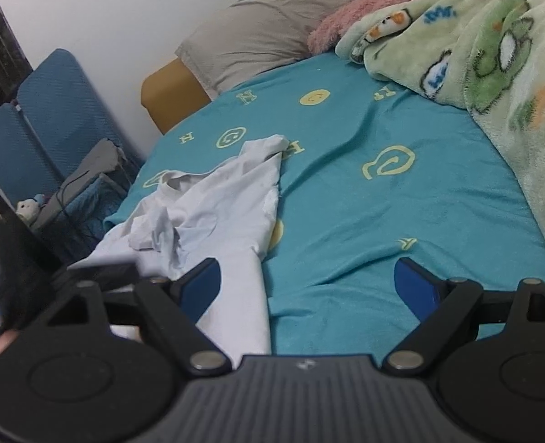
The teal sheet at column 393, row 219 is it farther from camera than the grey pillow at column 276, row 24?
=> nope
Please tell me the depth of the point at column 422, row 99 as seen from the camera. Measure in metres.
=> ~0.490 metres
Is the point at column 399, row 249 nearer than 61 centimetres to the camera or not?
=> yep
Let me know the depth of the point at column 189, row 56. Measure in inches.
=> ~39.9 inches
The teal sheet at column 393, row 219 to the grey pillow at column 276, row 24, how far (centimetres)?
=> ~82.5 centimetres
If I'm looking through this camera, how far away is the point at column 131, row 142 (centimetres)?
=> ~136.7 centimetres
